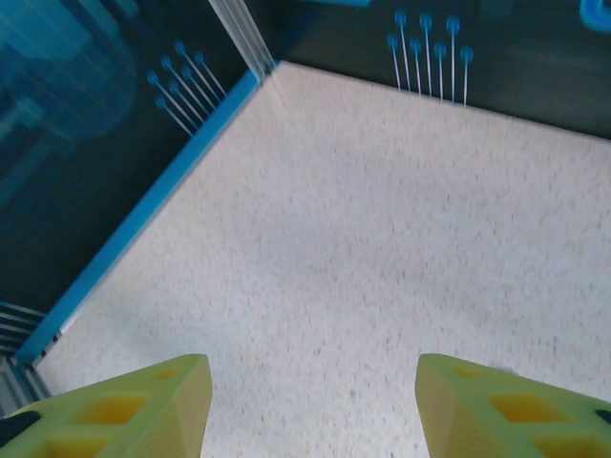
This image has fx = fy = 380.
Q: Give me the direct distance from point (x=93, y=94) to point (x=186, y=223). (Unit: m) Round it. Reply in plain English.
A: Close to 0.25 meters.
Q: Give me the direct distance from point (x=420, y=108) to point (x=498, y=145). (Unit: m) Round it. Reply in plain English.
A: Close to 0.13 meters.
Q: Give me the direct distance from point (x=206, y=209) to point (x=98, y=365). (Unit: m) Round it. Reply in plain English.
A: Close to 0.29 meters.
